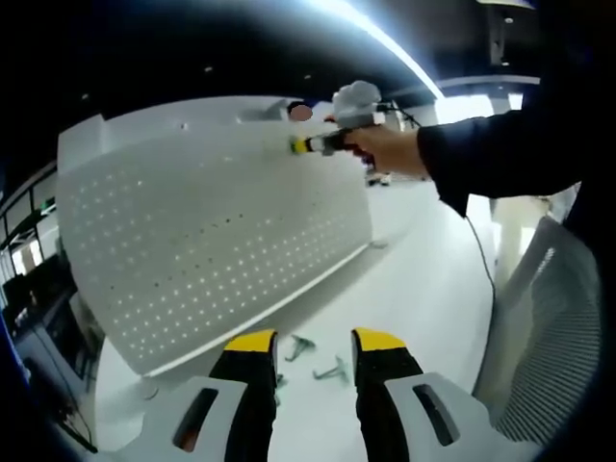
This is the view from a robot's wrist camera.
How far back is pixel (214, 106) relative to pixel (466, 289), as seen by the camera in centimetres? 194.8 centimeters
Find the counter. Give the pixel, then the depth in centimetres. (423, 298), 32.4 centimeters
